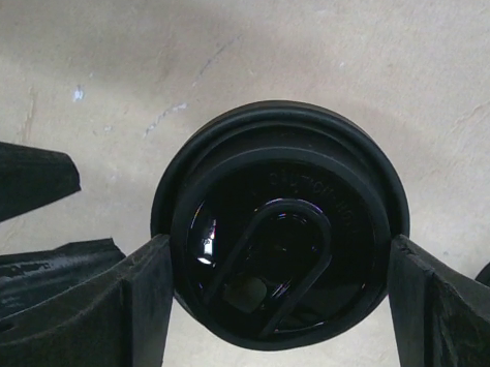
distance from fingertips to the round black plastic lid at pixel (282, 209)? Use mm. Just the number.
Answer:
17
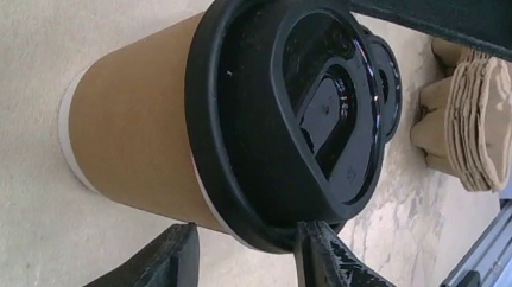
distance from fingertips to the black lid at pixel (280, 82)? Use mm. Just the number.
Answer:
46
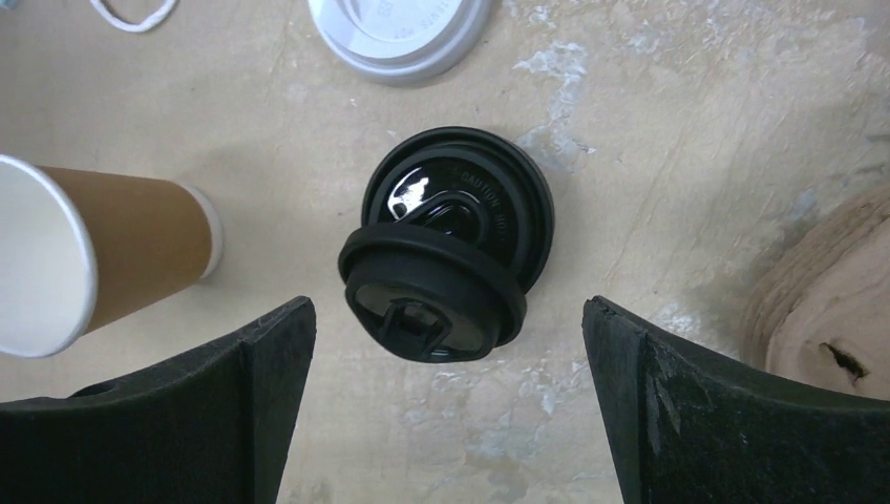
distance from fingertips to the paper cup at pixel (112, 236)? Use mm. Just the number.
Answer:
154
